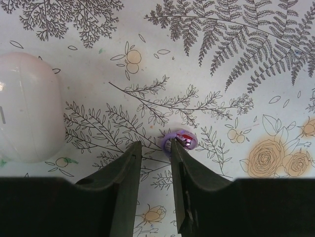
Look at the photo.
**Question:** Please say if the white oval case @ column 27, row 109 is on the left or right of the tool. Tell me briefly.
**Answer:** Looks like left.

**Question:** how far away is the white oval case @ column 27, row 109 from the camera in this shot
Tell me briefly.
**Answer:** Roughly 10.8 centimetres from the viewpoint.

